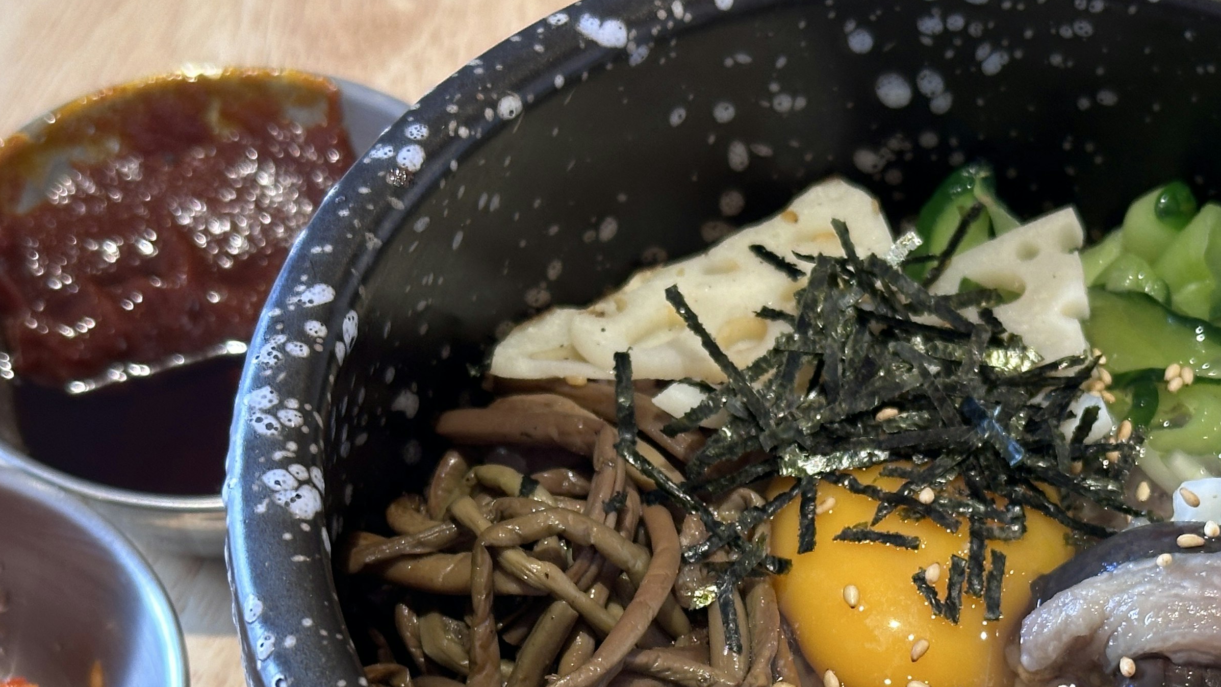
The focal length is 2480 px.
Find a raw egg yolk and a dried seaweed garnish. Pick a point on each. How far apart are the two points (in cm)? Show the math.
Raw egg yolk: pixel (891, 612), depth ≈ 32.8 cm
Dried seaweed garnish: pixel (885, 418), depth ≈ 34.1 cm
Difference across the image ≈ 2.7 cm
Depth difference = 34.1 − 32.8 = 1.3 cm
Total distance = √(difference across the image² + depth difference²) = √(2.7² + 1.3²) = 3.0 cm
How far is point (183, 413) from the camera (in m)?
0.39
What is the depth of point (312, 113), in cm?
40.2
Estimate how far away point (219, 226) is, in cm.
39.8
